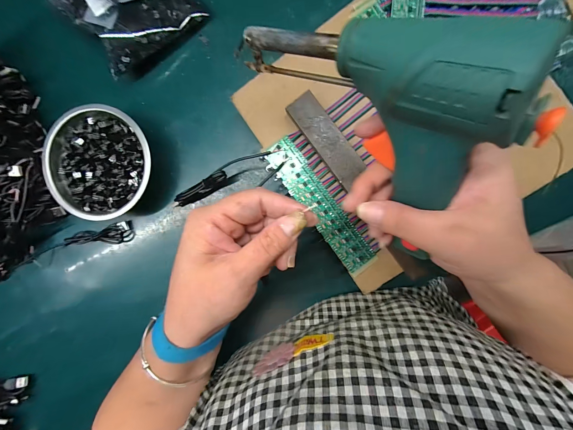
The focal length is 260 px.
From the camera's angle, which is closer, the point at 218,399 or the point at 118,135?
the point at 218,399

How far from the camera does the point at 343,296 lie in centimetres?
28.8

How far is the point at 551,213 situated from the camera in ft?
0.919

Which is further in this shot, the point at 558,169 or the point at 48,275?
the point at 48,275

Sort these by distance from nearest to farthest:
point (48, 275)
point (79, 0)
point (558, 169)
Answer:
1. point (558, 169)
2. point (79, 0)
3. point (48, 275)

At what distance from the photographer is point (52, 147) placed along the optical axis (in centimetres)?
30.4

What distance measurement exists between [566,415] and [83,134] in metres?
0.482

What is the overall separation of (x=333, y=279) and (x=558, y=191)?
0.857 ft

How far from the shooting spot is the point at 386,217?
15.9 centimetres

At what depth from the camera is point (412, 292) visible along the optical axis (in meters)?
0.286

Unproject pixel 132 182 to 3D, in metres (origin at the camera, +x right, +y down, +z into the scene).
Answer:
(-0.187, -0.039, 0.310)

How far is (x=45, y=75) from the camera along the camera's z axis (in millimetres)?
411

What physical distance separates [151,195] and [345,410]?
0.313m

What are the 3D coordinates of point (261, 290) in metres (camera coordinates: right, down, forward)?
(-0.031, 0.092, 0.312)

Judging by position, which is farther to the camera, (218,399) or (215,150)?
(215,150)

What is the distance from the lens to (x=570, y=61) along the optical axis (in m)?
0.273

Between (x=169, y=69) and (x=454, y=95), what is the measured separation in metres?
0.335

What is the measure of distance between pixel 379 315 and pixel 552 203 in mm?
236

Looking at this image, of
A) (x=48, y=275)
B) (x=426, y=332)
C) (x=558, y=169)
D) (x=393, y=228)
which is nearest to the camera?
(x=393, y=228)

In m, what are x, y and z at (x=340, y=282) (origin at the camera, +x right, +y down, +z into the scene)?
(0.065, 0.082, 0.311)

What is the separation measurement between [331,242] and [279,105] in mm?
155

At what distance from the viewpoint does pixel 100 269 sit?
1.153 feet

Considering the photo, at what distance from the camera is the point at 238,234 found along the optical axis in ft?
0.570
